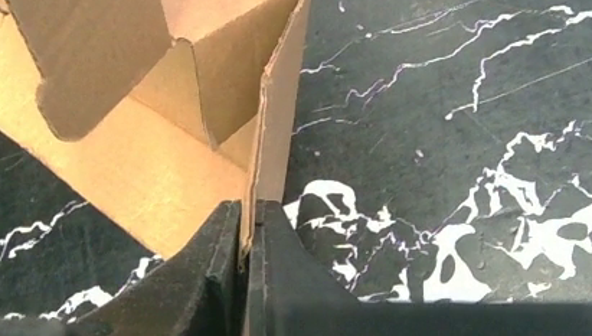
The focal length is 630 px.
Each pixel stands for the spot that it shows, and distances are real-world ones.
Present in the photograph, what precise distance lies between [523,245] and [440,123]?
0.053 meters

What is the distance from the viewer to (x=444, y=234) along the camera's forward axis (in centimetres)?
22.2

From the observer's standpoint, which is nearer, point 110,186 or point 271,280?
point 271,280

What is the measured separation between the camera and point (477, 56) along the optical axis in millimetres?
238

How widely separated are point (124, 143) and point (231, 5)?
4.06 inches

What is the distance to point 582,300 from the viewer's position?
206mm

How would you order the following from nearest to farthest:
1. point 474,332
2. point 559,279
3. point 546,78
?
point 474,332 → point 559,279 → point 546,78

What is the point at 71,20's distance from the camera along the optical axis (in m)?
0.136

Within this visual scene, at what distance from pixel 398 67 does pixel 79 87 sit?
0.437ft

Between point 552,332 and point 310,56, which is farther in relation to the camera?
point 310,56

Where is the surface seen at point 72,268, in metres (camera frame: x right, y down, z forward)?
(-0.092, 0.041, 0.257)

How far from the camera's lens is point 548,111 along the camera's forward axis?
0.738 feet

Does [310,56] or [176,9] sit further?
[310,56]

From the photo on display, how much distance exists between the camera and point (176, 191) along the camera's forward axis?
0.247 meters

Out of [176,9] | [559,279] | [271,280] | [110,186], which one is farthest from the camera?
[110,186]

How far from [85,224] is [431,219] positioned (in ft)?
0.465

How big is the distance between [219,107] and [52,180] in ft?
0.355

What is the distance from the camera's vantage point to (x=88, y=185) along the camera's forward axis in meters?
0.254

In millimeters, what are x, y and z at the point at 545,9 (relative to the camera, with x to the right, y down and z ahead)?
(94, -60, 236)

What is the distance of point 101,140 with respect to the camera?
0.849ft

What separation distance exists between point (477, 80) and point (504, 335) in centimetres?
21.3

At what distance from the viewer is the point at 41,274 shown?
0.854 feet

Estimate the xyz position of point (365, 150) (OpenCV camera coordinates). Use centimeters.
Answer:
(2.6, -0.7, 23.9)
